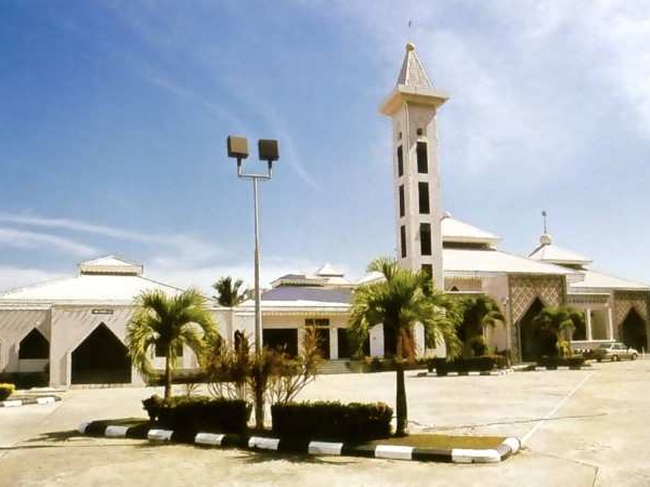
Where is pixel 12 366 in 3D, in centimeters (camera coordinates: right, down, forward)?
(-1692, 666, 3349)

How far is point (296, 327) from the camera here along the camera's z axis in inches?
1607

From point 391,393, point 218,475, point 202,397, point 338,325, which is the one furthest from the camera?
point 338,325

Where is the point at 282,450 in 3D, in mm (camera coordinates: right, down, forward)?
(-822, 3992, 11839)

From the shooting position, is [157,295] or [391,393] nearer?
[157,295]

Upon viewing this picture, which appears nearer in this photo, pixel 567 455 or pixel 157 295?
pixel 567 455

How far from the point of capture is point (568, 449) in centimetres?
1116

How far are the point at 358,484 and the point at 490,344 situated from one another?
3700cm

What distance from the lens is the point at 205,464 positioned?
10.7 m

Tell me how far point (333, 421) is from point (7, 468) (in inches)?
233

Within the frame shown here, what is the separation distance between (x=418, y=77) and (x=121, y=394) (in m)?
29.4

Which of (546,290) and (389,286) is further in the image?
(546,290)

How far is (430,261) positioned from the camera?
138ft

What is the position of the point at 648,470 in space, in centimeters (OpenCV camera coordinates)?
(493, 346, 931)

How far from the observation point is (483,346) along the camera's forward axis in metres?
37.5

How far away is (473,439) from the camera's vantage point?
462 inches

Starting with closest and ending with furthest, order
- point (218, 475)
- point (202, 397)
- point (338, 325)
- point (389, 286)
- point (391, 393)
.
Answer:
point (218, 475), point (389, 286), point (202, 397), point (391, 393), point (338, 325)

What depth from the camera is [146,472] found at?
33.3 ft

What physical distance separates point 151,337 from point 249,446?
491 cm

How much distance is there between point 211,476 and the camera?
9679mm

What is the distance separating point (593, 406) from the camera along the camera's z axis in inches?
682

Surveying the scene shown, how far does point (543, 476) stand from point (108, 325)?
2818cm

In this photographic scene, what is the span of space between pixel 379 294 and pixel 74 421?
1096 centimetres
